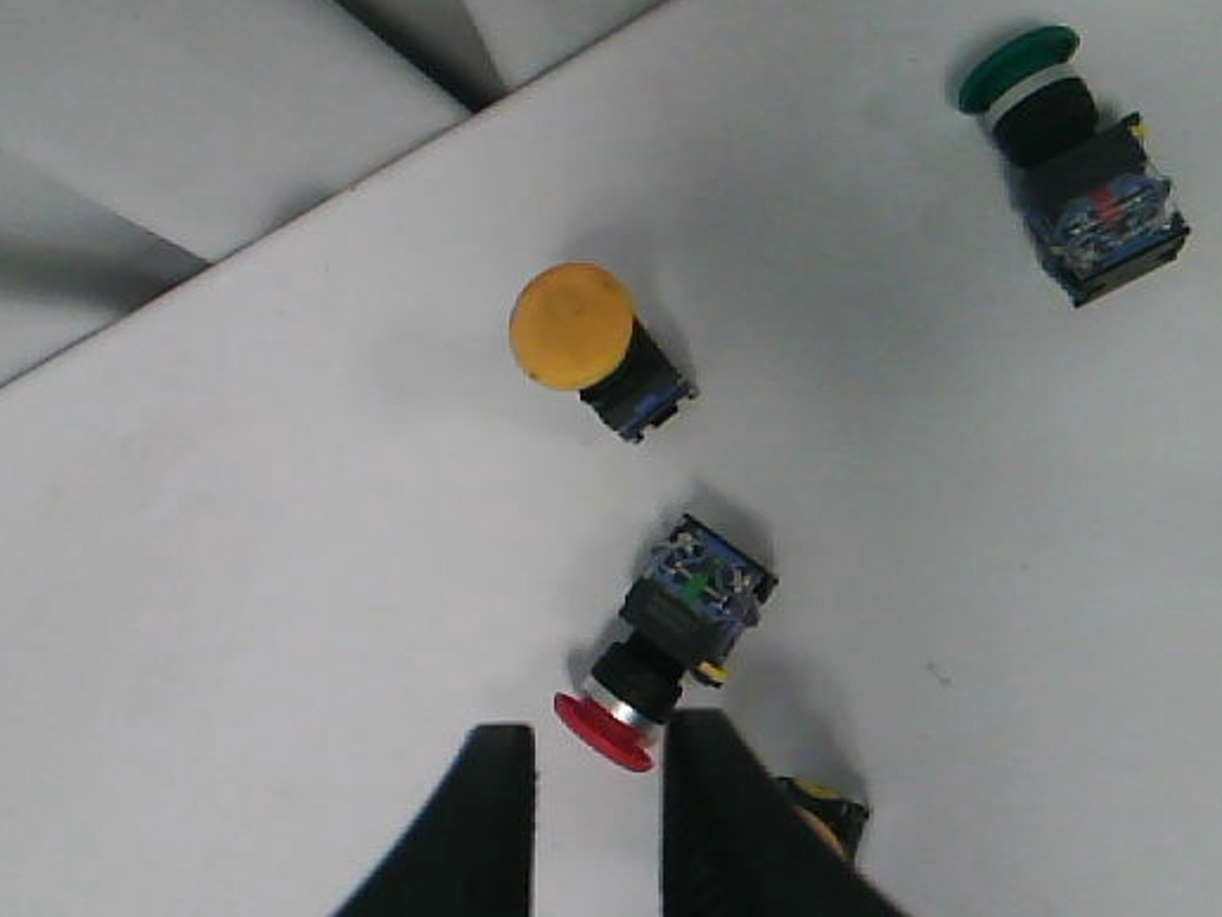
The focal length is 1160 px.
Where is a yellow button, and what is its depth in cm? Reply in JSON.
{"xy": [571, 318], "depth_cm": 33.9}
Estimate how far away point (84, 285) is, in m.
0.481
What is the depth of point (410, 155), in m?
0.458
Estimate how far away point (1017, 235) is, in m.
0.380
